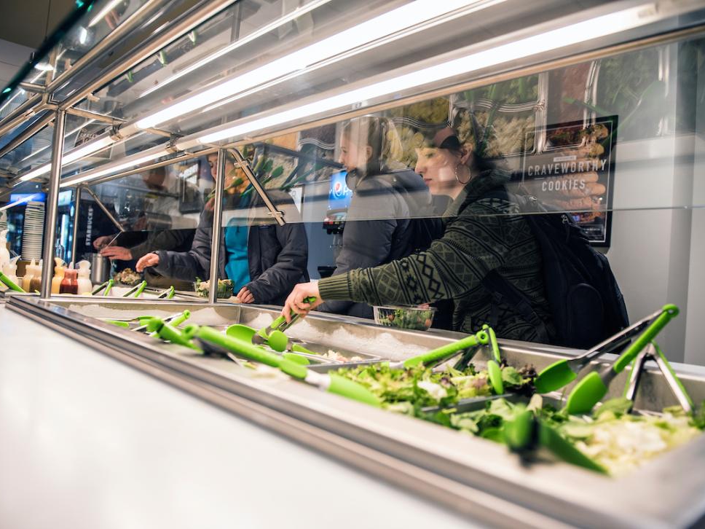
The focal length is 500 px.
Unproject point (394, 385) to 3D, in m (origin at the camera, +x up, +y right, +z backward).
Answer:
(-0.20, 0.07, -0.83)

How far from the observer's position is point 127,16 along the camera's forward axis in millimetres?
1198

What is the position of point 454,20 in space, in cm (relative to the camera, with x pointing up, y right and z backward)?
(41, 17, -85)

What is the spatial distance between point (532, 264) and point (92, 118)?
1.75m

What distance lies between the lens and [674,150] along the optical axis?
0.89 meters

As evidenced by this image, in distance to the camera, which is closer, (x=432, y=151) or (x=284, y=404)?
(x=284, y=404)

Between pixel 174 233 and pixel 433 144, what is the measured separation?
2.79 metres

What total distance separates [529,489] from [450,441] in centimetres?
10

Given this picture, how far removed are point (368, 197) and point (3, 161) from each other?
110 inches

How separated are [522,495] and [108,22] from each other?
4.57ft

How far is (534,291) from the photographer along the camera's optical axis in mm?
1897

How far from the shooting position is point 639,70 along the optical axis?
92cm

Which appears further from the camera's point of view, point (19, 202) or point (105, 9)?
point (19, 202)

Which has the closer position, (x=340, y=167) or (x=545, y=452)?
(x=545, y=452)

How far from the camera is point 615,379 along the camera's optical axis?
35.9 inches

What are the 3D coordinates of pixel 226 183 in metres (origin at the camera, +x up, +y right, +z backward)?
(0.32, -0.51, -2.03)

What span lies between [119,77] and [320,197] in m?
0.72

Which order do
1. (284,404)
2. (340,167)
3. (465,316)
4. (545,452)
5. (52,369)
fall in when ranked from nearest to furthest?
1. (545,452)
2. (284,404)
3. (52,369)
4. (340,167)
5. (465,316)

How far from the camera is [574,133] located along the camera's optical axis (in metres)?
1.05

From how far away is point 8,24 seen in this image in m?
4.41

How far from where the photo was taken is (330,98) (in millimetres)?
1178

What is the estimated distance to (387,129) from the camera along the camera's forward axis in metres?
1.39

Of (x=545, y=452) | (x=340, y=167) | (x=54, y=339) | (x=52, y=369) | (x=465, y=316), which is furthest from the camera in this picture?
(x=465, y=316)
